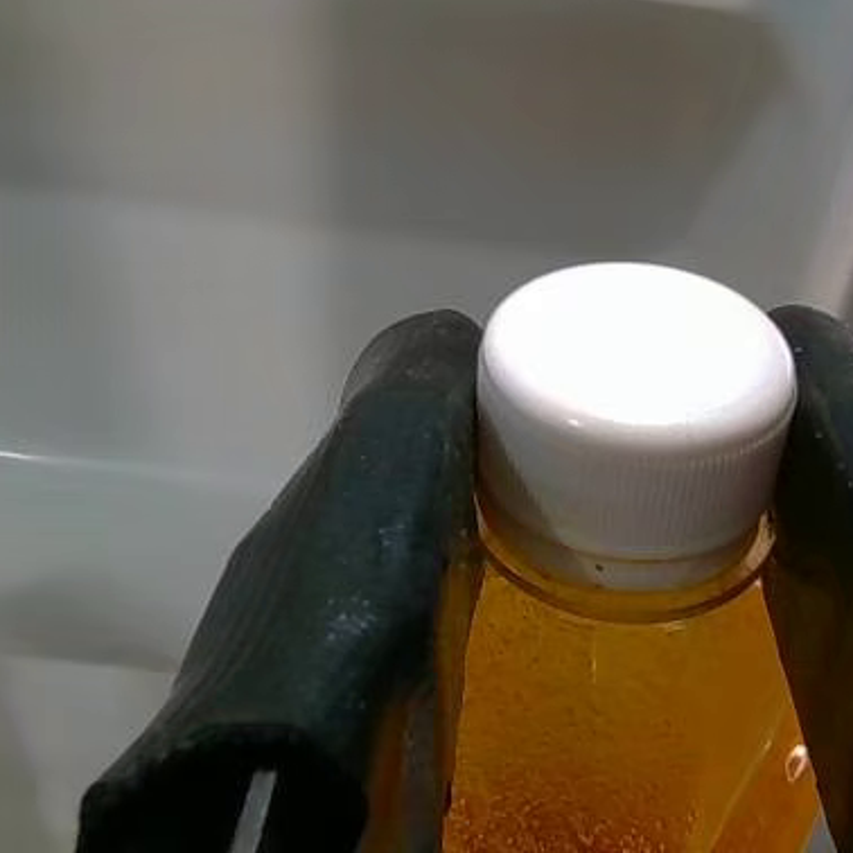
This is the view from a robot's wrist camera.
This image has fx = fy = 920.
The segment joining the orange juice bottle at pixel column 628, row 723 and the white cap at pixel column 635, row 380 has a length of 4 centimeters.
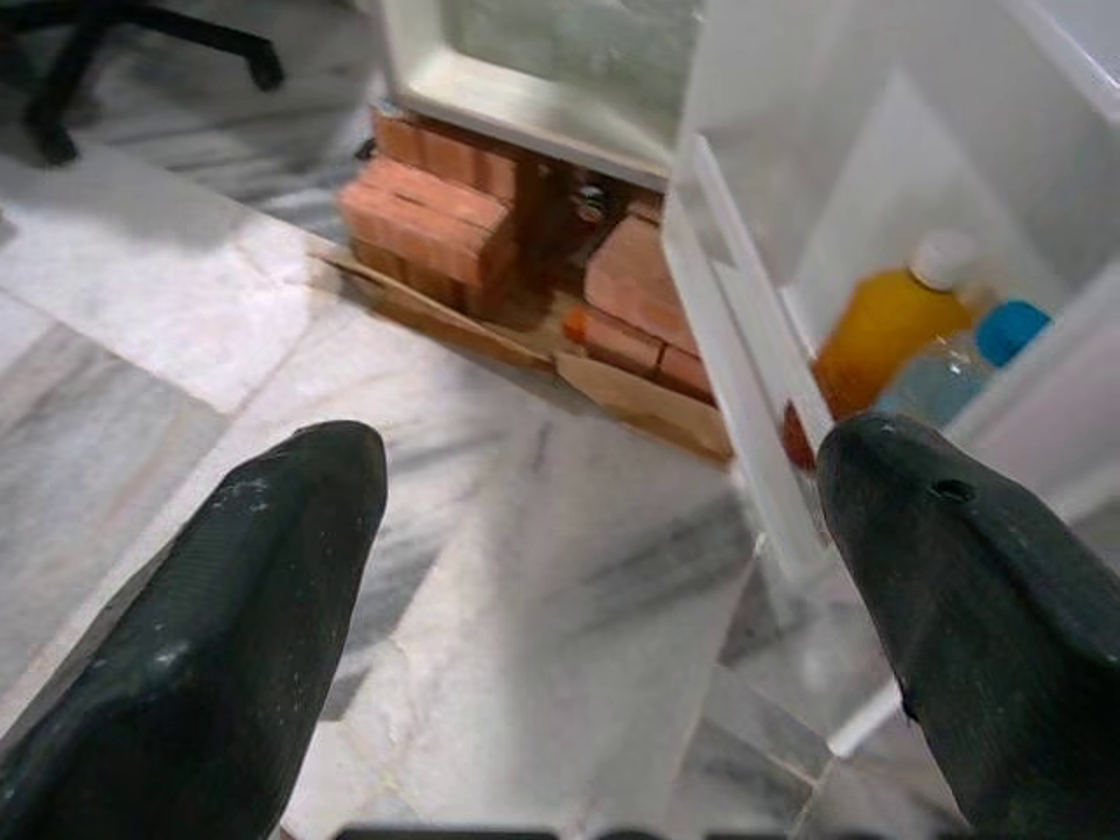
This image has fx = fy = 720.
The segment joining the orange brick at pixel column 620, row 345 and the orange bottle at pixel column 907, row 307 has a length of 46 centimeters.
